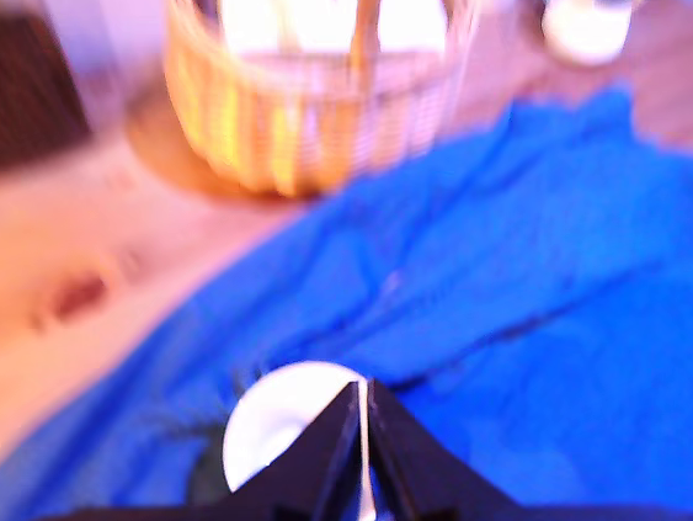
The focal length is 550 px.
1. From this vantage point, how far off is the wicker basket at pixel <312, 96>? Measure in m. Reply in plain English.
Roughly 0.334 meters from the viewpoint.
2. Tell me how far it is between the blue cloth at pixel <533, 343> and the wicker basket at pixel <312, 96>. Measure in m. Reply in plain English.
About 0.219 meters.
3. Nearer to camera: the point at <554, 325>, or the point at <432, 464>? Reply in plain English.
The point at <432, 464>.
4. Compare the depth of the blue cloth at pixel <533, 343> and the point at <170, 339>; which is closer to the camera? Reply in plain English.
The point at <170, 339>, by the look of it.
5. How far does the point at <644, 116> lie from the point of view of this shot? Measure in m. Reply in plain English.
The point at <644, 116> sits about 0.527 meters away.
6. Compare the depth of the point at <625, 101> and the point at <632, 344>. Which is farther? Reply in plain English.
The point at <625, 101> sits farther back.
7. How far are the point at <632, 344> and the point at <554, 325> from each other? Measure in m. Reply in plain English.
0.055 meters or so.
